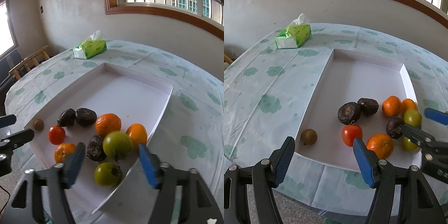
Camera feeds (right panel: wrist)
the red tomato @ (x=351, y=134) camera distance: 16 cm.
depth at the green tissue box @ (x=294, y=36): 34 cm.
